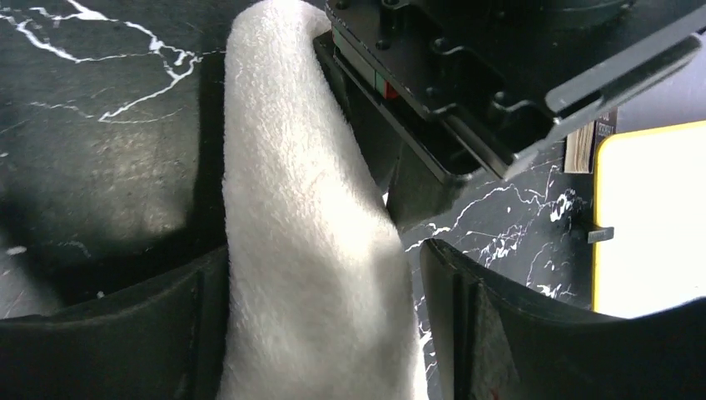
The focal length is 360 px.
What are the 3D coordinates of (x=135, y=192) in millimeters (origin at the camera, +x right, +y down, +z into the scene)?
(-76, -4, 125)

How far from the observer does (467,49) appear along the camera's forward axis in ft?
0.260

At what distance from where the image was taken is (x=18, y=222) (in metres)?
0.106

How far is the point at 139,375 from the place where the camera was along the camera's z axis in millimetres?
70

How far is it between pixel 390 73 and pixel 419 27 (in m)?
0.016

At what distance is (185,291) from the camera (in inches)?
3.59

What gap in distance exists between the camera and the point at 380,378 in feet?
0.378

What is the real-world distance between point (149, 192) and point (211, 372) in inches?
2.59

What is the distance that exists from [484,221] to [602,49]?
0.699ft

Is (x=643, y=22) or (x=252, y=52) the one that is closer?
(x=643, y=22)

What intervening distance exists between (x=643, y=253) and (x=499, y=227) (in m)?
0.231

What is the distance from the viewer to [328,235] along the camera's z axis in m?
0.112

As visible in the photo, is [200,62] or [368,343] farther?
[200,62]

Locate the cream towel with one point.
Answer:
[308,209]

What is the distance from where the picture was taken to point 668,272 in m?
0.407

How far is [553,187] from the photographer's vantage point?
36.0 centimetres

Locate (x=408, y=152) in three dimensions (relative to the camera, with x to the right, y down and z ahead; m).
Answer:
(0.015, -0.014, 0.099)

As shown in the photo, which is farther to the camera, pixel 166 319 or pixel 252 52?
pixel 252 52
